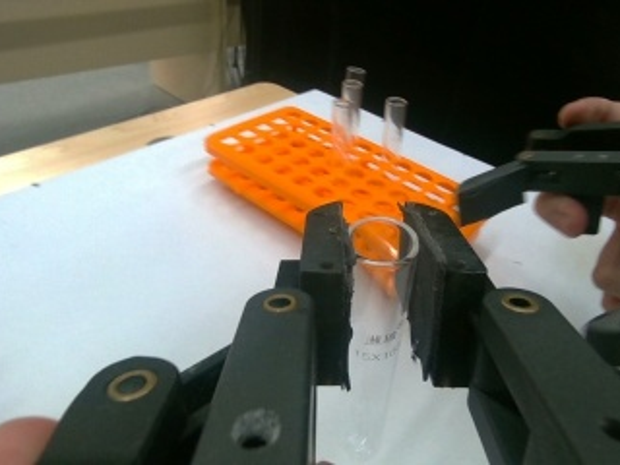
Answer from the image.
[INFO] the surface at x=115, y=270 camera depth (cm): 31.9
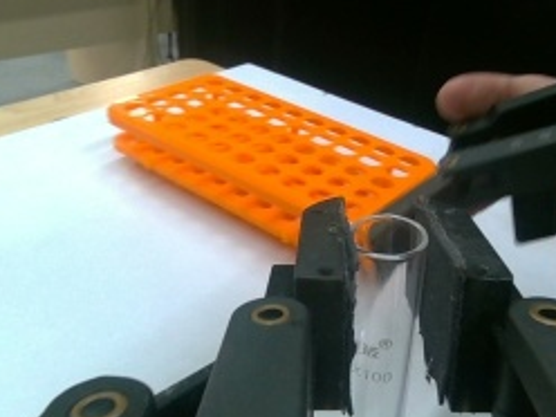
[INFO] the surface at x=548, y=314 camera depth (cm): 7.1
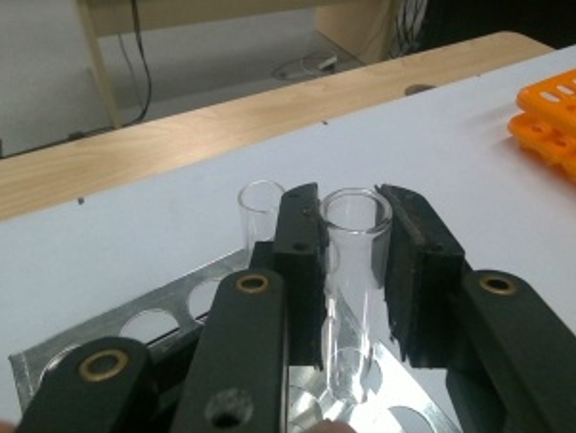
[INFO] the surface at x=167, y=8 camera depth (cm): 133.8
